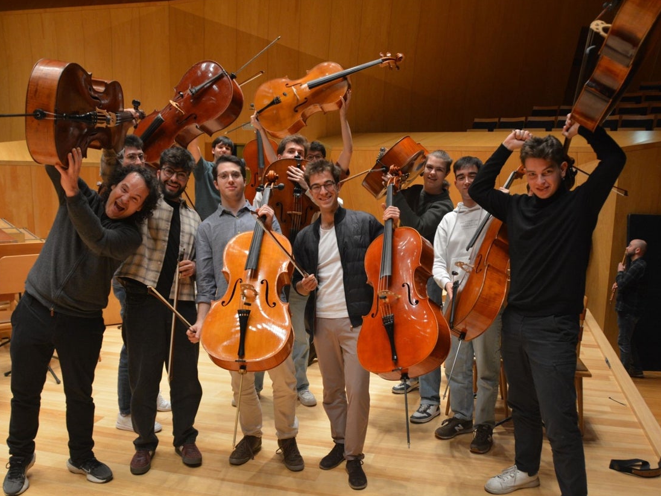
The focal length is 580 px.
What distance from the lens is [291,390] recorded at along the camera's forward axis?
282cm

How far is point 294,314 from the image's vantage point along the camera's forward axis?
3.55m

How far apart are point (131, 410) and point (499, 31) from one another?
805 cm

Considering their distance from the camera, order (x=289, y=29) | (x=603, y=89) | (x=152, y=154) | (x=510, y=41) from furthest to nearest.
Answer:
1. (x=510, y=41)
2. (x=289, y=29)
3. (x=152, y=154)
4. (x=603, y=89)

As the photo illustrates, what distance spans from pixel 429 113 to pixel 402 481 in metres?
7.18

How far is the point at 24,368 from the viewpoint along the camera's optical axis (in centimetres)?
254

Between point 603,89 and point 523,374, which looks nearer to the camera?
point 603,89

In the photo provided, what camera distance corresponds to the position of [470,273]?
104 inches

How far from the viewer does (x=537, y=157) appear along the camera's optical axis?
2293 millimetres

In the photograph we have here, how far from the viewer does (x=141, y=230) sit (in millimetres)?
2667

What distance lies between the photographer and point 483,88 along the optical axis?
30.7ft

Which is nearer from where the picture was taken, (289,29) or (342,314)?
(342,314)

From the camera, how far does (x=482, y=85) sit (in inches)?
367

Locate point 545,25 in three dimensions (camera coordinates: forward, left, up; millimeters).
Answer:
(9030, -3369, 3482)

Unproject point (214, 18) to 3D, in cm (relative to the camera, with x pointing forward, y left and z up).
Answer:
(721, 144, 286)

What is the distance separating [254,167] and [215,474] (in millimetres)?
1917

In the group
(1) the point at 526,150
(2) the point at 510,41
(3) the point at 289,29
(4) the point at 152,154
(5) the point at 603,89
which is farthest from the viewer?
(2) the point at 510,41

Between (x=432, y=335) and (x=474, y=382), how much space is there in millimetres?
1671

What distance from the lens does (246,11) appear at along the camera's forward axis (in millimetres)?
7223

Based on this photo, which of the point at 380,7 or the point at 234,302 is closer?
the point at 234,302

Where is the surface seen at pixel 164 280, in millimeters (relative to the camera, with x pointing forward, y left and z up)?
(2815, 804, -160)

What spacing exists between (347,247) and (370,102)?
19.6 ft

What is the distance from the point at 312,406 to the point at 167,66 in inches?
206
